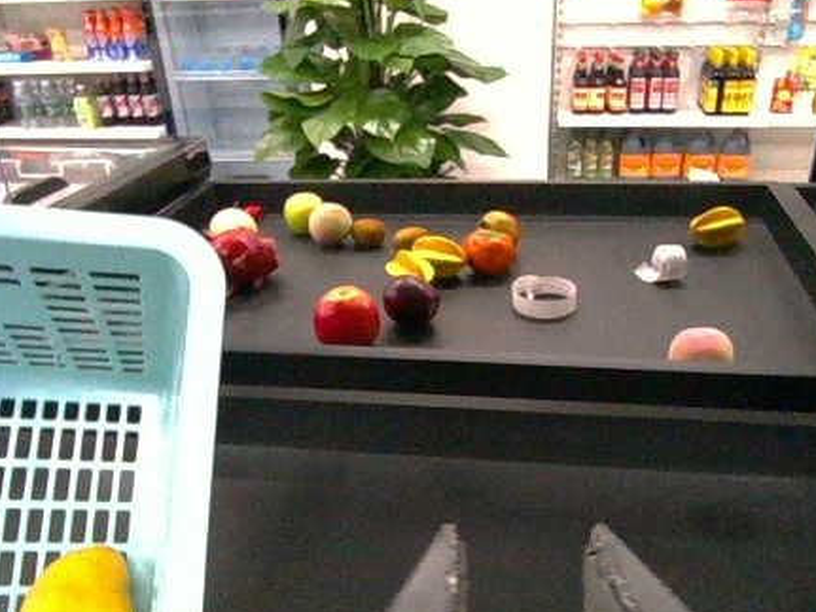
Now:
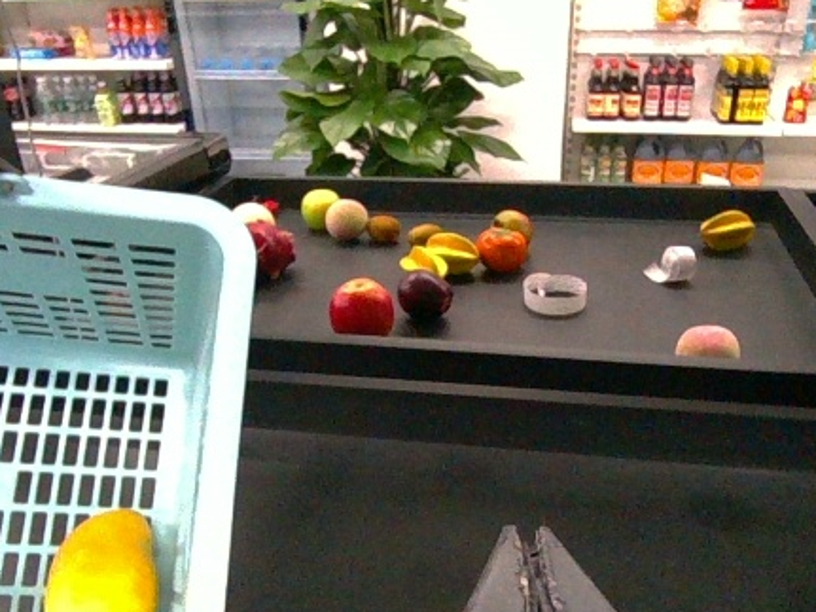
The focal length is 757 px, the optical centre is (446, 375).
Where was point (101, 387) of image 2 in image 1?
[70, 416]
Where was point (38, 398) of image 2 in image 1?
[3, 430]
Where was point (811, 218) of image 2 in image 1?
[802, 214]
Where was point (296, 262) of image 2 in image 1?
[279, 269]
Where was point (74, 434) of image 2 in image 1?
[43, 467]
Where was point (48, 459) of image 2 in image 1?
[15, 494]
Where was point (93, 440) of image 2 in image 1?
[63, 472]
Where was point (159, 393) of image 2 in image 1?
[133, 420]
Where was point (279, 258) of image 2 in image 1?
[261, 266]
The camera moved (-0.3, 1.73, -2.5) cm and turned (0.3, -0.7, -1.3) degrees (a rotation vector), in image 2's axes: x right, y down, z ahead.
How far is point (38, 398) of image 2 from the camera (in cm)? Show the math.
Same point in image 1: (3, 430)
Lens distortion: small
With the camera's turn undone = (3, 430) rotated by (-0.3, 0.7, 1.3) degrees = (14, 424)
Shift in y = 424 - 398 = 26 px
Pixels from centre = 424 - 375 = 49 px
Depth = (focal length * move down - pixels from centre * move ahead) / shift = (757 * 1.73 - 49 * (-2.5)) / 26 = (1309.61 - (-122.5)) / 26 = 1432.11 / 26 = 55.1 cm
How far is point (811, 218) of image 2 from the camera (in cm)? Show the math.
Same point in image 1: (802, 214)
Lens distortion: small
With the camera's turn undone = (802, 214) rotated by (-0.3, 0.7, 1.3) degrees = (817, 225)
Shift in y = 225 - 218 = 7 px, too small to triangulate
Estimated depth: about 129.7 cm
